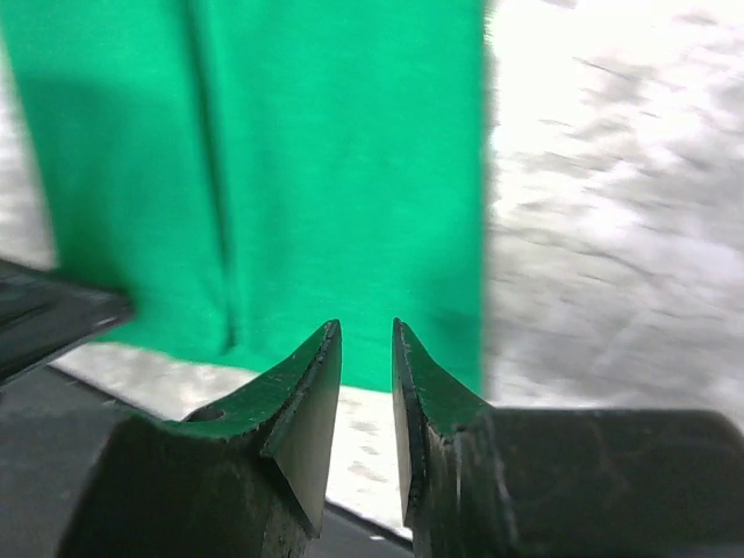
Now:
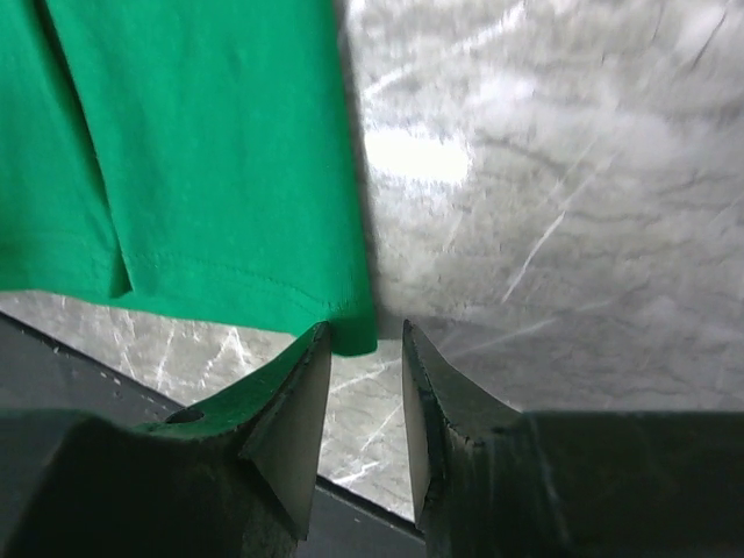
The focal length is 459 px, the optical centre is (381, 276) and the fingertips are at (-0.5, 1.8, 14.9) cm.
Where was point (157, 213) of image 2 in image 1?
[278, 282]
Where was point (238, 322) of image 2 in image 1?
[347, 383]
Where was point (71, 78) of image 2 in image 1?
[217, 165]
